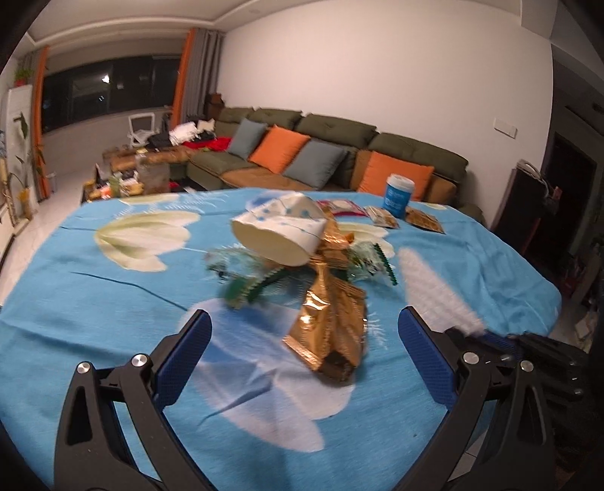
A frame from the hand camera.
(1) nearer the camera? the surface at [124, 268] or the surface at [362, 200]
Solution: The surface at [124, 268].
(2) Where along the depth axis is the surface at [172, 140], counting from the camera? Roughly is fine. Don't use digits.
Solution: Two hundred fifty-six centimetres.
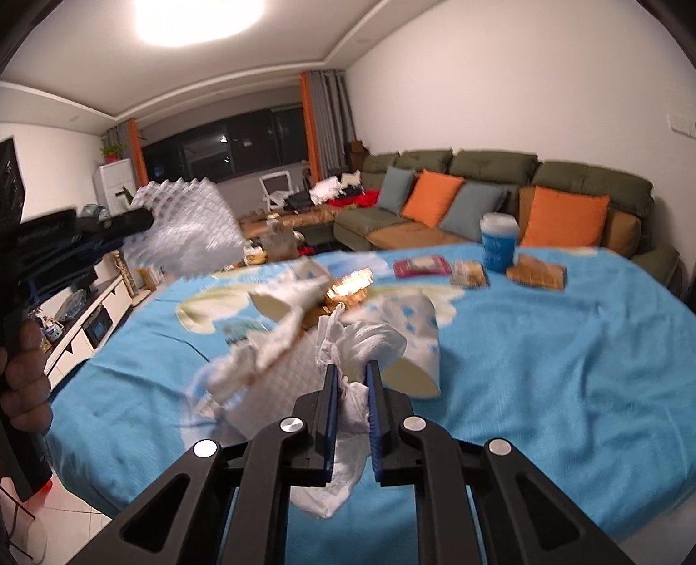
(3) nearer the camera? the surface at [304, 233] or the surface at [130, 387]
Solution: The surface at [130, 387].
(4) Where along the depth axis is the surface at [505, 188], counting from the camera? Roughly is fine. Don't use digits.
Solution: One hundred forty-two centimetres.
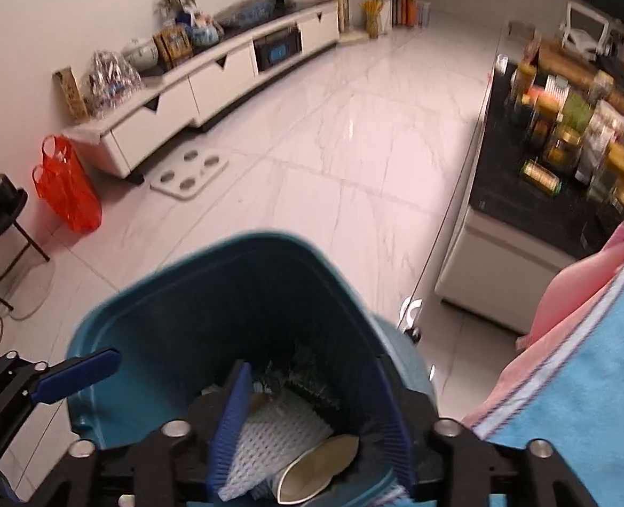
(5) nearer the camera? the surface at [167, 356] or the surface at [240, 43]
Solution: The surface at [167, 356].
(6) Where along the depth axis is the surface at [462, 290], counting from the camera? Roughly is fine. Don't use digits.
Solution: Eighty-three centimetres.
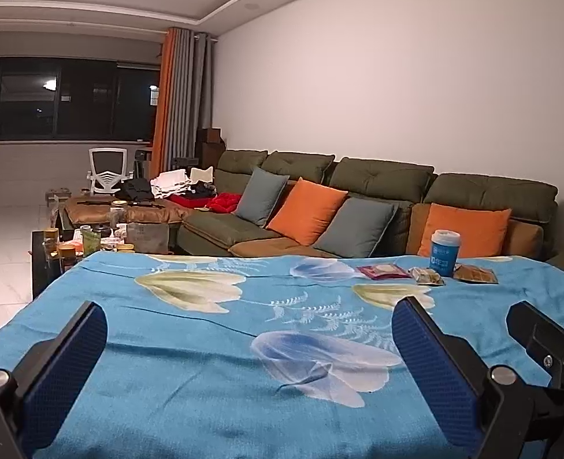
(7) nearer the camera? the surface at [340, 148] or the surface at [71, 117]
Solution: The surface at [340, 148].
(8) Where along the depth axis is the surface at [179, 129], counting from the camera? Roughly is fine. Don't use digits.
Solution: Four hundred twenty-eight centimetres.
